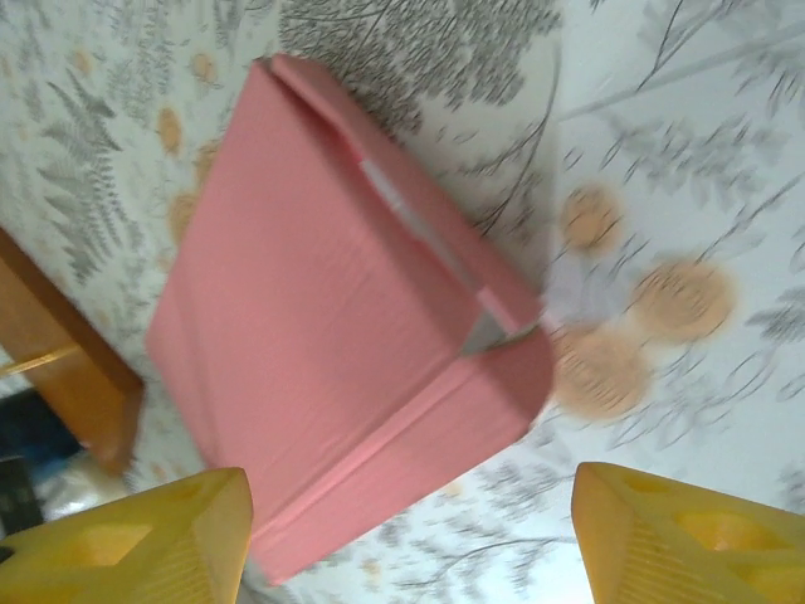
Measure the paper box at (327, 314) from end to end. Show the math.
True size ≈ 15.3 cm
Opposite edges: (224, 141), (433, 490)
Size in the image = √((433 − 224)² + (490 − 141)²) = 407 px
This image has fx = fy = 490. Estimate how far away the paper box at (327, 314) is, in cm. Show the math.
Depth = focal length × true size / size in the image = 490 × 15.3 / 407 = 18.4 cm
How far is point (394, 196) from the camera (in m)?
0.163
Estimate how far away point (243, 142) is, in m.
0.188
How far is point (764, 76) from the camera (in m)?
0.128
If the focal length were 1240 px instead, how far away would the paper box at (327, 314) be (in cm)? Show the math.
Depth = focal length × true size / size in the image = 1240 × 15.3 / 407 = 46.6 cm
